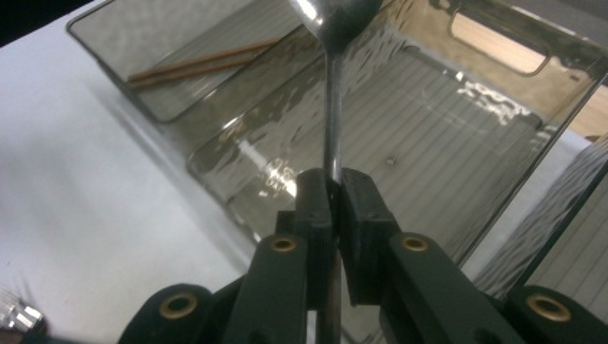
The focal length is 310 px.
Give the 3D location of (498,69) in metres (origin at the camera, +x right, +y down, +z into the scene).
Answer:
(0.178, -0.094, 0.283)

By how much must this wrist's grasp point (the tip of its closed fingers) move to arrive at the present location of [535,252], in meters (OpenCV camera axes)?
(0.109, 0.035, 0.045)

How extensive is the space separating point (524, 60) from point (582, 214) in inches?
5.24

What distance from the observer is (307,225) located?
2.87 inches

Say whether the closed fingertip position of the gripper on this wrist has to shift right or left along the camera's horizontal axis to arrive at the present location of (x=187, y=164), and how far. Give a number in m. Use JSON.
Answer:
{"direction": "left", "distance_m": 0.080}

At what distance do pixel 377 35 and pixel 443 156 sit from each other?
0.419 ft

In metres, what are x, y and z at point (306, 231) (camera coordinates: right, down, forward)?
(0.001, 0.014, 0.073)

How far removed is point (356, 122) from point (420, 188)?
8.3 cm

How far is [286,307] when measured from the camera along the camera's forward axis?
51mm

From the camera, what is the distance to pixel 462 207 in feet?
0.80

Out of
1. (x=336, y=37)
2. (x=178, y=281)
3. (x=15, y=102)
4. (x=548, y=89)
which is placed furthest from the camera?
(x=15, y=102)

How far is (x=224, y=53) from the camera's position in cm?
32.8

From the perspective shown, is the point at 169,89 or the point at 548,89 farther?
the point at 169,89

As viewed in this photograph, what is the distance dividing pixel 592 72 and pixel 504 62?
0.06 metres

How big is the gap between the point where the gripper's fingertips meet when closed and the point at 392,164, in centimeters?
16.8

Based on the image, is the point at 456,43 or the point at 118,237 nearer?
the point at 118,237

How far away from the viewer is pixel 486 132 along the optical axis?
0.27m

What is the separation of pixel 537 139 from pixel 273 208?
0.23 m

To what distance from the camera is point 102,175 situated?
0.28m

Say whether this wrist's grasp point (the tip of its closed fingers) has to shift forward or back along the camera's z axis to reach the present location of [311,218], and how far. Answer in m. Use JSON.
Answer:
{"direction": "back", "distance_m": 0.038}

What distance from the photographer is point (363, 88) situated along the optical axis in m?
0.30

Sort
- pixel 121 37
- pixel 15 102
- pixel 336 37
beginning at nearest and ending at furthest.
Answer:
pixel 336 37 → pixel 121 37 → pixel 15 102

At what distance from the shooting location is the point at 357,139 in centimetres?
27.9

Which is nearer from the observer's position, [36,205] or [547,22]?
[547,22]

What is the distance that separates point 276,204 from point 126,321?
13.6cm

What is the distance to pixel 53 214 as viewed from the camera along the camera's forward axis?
0.26 m

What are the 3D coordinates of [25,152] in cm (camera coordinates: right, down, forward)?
(-26.3, -1.8, 29.3)
